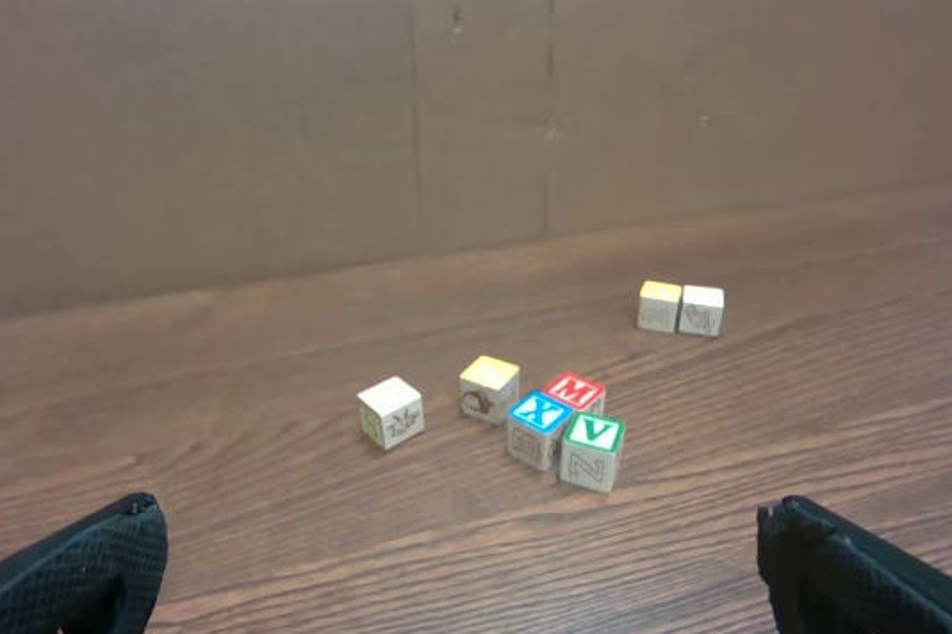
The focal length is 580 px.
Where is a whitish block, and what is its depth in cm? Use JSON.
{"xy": [391, 399], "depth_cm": 36.2}
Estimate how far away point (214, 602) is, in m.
0.274
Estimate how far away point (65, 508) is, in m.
0.331
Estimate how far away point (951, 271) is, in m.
0.554
